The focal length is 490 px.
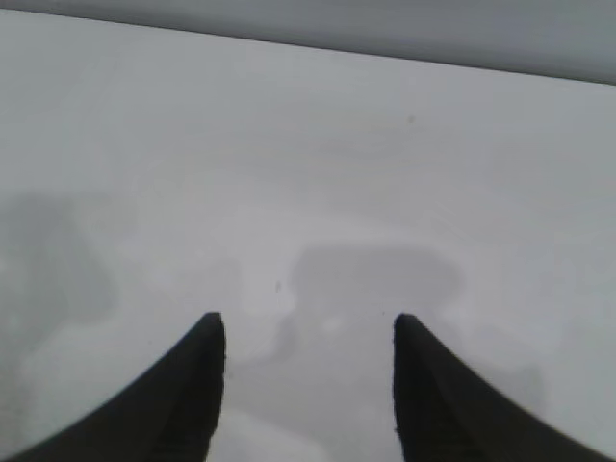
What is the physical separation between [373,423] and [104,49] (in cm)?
32.3

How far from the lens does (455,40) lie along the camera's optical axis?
357 millimetres

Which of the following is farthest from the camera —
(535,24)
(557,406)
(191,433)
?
(535,24)

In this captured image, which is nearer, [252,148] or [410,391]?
[410,391]

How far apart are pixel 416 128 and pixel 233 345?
0.587 feet

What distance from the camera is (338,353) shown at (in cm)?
28.0

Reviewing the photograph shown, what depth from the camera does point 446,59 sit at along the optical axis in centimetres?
37.1

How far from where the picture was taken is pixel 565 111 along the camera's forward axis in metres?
0.32

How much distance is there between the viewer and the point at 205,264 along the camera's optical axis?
1.012 feet

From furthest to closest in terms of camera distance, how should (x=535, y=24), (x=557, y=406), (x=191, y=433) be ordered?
(x=535, y=24)
(x=557, y=406)
(x=191, y=433)

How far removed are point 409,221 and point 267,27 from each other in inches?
7.83

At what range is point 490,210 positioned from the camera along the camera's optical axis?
0.30 m

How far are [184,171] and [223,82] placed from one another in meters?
0.07

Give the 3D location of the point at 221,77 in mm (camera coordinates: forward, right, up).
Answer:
(358, -64, 103)

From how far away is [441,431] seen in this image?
87 mm

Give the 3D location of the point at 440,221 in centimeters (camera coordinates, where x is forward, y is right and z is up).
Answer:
(29.9, 7.8, -0.1)

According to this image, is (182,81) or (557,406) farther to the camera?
(182,81)

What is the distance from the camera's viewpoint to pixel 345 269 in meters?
0.30

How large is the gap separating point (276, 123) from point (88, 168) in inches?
5.24

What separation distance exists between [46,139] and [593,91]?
1.209ft

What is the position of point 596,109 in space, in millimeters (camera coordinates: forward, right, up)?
(314, 179, 70)

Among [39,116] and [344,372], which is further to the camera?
[39,116]

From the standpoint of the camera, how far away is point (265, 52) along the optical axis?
36.2 cm
